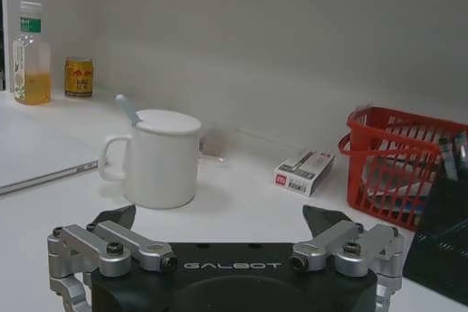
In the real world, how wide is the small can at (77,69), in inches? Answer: 2.3 inches
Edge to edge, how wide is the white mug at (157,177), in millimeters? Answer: 111 millimeters
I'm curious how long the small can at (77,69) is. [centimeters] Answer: 8.5 centimeters
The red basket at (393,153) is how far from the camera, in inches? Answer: 16.0 inches
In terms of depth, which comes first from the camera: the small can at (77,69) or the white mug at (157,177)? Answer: the white mug
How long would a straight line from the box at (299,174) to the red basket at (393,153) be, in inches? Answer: 5.2 inches
